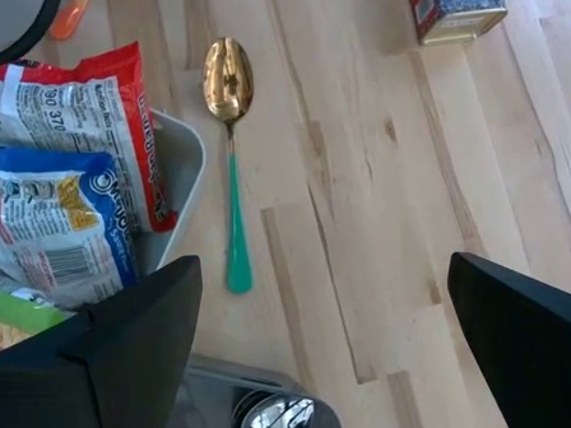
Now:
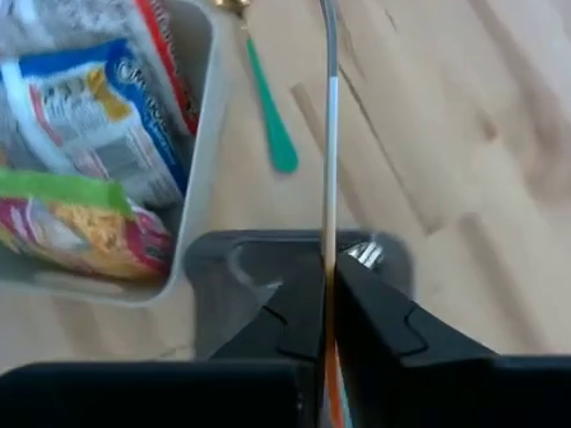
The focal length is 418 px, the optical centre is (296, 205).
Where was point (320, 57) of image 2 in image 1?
[297, 188]
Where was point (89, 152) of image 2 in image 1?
[39, 253]
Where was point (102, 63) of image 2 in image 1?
[79, 173]
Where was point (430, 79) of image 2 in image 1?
[392, 234]
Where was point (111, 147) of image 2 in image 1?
[64, 252]
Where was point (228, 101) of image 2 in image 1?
[197, 207]
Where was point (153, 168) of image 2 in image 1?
[104, 274]
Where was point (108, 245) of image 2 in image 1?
hidden
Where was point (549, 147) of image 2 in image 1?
hidden
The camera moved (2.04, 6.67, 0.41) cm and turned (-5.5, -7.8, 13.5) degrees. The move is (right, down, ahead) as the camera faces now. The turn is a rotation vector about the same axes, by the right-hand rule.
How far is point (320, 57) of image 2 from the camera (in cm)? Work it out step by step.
Match in image 1: (297, 188)
Lens distortion: small
Without the rotation = (297, 188) rotated by (5.5, 7.8, -13.5) degrees = (345, 141)
Shift in y = 141 - 57 = 84 px
Pixels from centre = 141 - 205 = -64 px
Depth = (focal length * move down - pixels from centre * move ahead) / shift = (418 * 6.67 - (-64) * 0.41) / 84 = (2788.06 - (-26.24)) / 84 = 2814.3 / 84 = 33.5 cm
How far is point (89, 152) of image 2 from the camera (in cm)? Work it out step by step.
Match in image 1: (39, 253)
Lens distortion: small
Without the rotation = (39, 253) rotated by (5.5, 7.8, -13.5) degrees = (126, 259)
Shift in y = 259 - 152 = 107 px
Pixels from centre = 259 - 205 = 54 px
Depth = (focal length * move down - pixels from centre * move ahead) / shift = (418 * 6.67 - 54 * 0.41) / 107 = (2788.06 - 22.14) / 107 = 2765.92 / 107 = 25.8 cm
